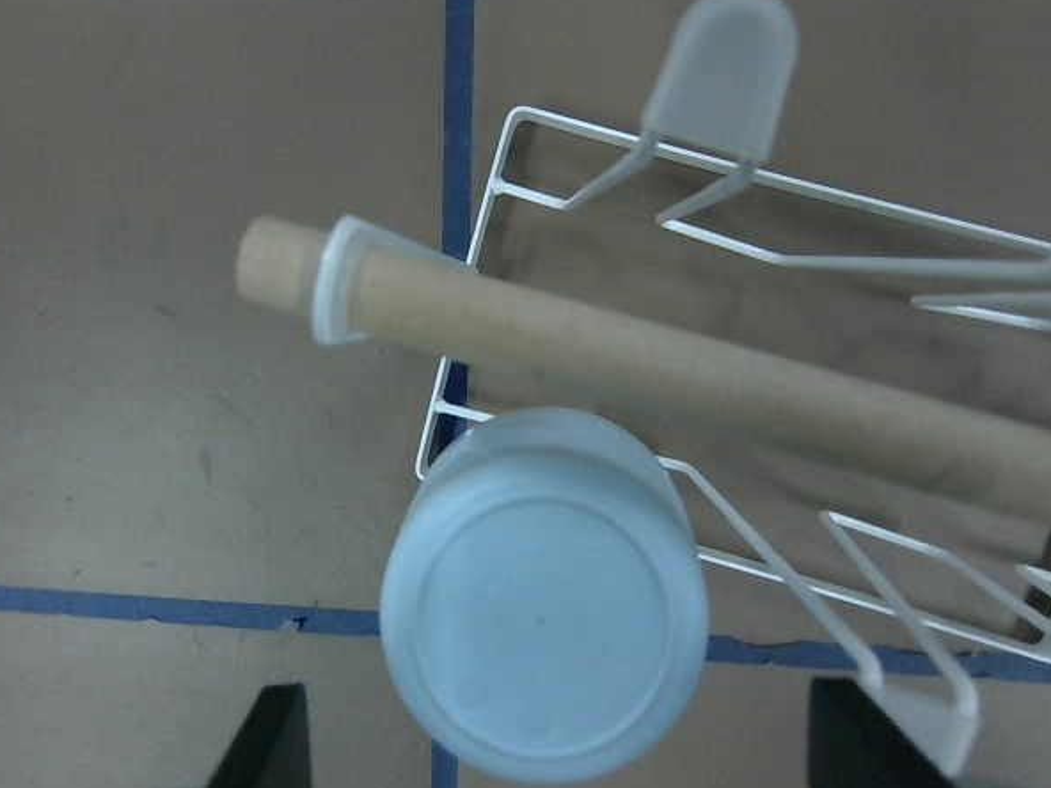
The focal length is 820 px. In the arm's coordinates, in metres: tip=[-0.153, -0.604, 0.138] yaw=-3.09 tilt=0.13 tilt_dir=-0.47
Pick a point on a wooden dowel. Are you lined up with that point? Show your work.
Wooden dowel: pixel (897, 435)
Going straight down, the gripper lands at: (554, 704)
Error right in the picture: about 0.050 m
Error up in the picture: about 0.055 m
Picture right, in the arm's axes = (cos(yaw), sin(yaw)) = (cos(-3.09), sin(-3.09)) = (-0.999, -0.052)
Picture up, in the arm's axes = (-sin(yaw), cos(yaw)) = (0.052, -0.999)
Move = error right * picture right + error up * picture up = 0.050 * (-0.999, -0.052) + 0.055 * (0.052, -0.999) = (-0.047, -0.058) m
New position = tip + move = (-0.153, -0.604) + (-0.047, -0.058) = (-0.200, -0.662) m
Distance to move = sqrt((-0.047)^2 + (-0.058)^2) = 0.075 m
Lined up (within 0.02 m)? 0.075 >= 0.02, so no
